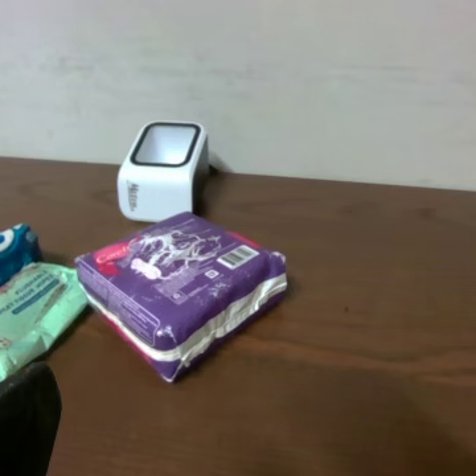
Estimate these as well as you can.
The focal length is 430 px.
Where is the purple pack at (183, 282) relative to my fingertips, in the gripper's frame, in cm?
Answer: Using the gripper's own axes, the move from the fingertips to the purple pack at (183, 282) is 5.9 centimeters left, 8.7 centimeters down and 19.5 centimeters forward.
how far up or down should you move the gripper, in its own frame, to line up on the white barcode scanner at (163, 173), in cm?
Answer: For the arm to point straight at the white barcode scanner at (163, 173), its up/down shift in the gripper's own frame is 6.1 centimeters down.
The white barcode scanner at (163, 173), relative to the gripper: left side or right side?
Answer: In the photo, the white barcode scanner at (163, 173) is found to the left of the gripper.
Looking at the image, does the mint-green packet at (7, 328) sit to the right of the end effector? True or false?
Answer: false
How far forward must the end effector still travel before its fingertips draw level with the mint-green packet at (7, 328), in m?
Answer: Along where the gripper points, the separation between its tips and the mint-green packet at (7, 328) is 0.180 meters.
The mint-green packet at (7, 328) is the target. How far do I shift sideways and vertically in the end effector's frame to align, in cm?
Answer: The sideways and vertical offset from the gripper's axis to the mint-green packet at (7, 328) is 18.7 centimeters left and 11.8 centimeters down.
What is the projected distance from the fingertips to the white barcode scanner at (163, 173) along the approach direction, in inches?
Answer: Measured along the approach axis, the fingertips are short of the white barcode scanner at (163, 173) by 15.0 inches.
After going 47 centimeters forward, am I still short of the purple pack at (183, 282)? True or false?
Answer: false
